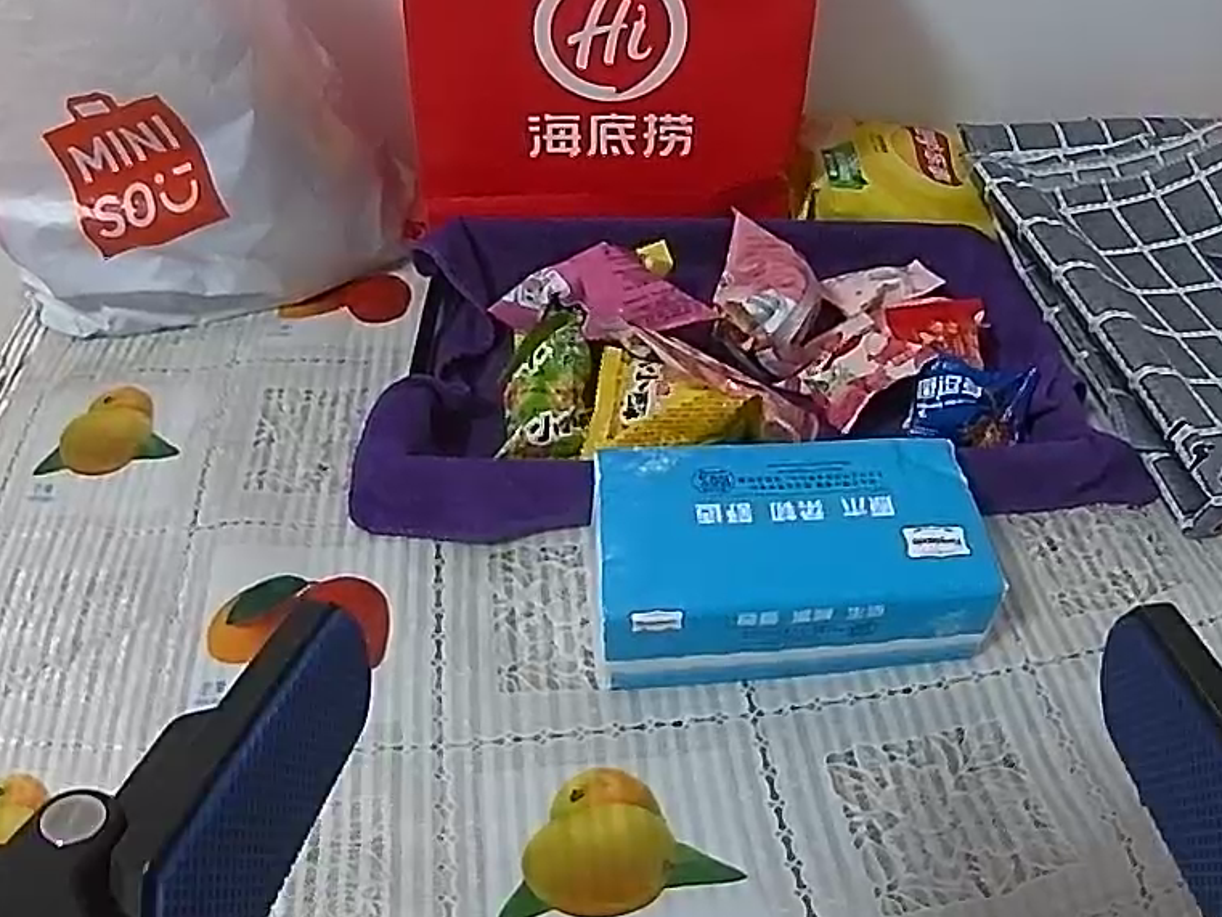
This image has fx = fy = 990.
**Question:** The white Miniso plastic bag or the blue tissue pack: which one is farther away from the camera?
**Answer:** the white Miniso plastic bag

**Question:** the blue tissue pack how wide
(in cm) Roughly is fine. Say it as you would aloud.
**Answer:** nine centimetres

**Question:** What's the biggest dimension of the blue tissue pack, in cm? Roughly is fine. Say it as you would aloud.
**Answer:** fifteen centimetres

